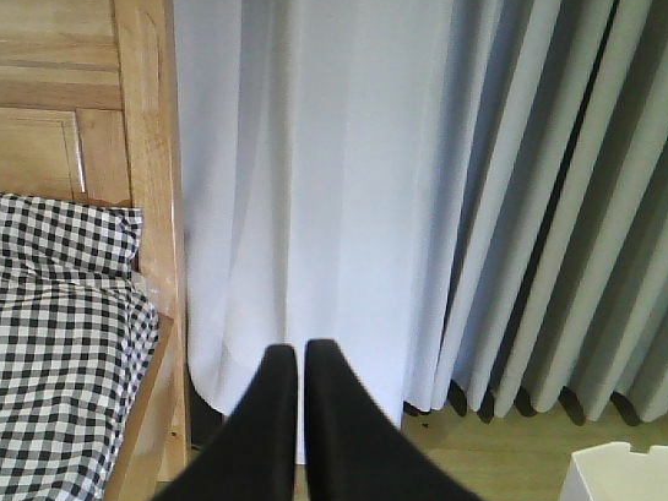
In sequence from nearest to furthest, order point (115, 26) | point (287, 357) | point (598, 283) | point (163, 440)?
1. point (287, 357)
2. point (115, 26)
3. point (163, 440)
4. point (598, 283)

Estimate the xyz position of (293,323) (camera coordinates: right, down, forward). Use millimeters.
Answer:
(-68, 125, 1030)

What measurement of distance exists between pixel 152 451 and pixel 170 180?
0.389 meters

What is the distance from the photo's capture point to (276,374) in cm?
10.3

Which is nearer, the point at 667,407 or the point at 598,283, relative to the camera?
the point at 598,283

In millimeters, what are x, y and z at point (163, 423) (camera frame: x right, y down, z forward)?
(-268, 272, 957)

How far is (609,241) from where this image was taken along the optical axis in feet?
3.918

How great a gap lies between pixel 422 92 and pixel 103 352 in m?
0.582

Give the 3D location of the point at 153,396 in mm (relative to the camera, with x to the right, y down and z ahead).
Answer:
(-253, 205, 853)

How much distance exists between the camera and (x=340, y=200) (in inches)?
39.11

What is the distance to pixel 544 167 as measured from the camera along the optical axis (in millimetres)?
1095

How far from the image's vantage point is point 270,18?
882mm

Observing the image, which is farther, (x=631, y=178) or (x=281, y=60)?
(x=631, y=178)

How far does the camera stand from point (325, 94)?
2.965ft

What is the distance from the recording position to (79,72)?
78.1cm

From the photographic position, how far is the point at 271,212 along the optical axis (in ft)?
3.218

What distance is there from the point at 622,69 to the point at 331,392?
1.066 meters

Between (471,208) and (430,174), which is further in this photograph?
(471,208)

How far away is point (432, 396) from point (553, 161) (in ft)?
1.877

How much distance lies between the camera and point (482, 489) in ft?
4.152

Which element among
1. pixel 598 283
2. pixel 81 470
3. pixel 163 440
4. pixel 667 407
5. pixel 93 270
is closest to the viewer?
pixel 81 470

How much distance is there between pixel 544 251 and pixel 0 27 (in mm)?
962

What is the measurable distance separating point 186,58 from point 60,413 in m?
0.536
